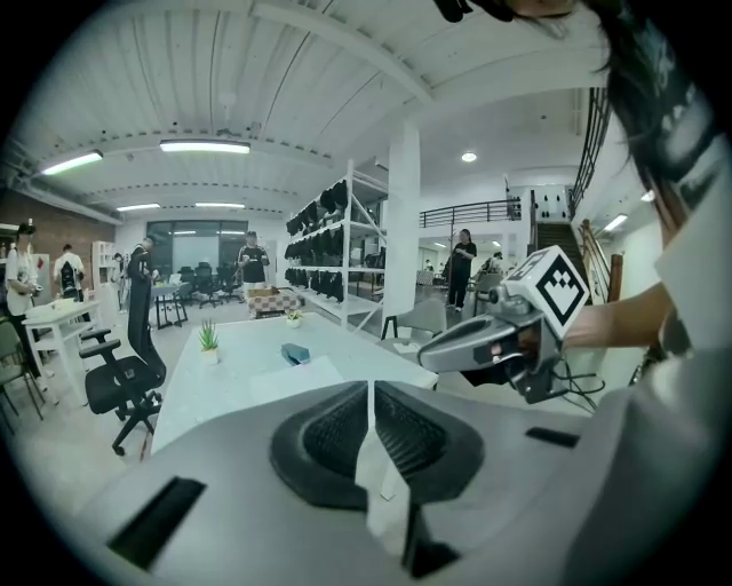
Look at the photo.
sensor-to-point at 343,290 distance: 1.5 m
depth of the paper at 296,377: 0.4 m
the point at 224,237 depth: 4.2 m
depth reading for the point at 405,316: 1.5 m
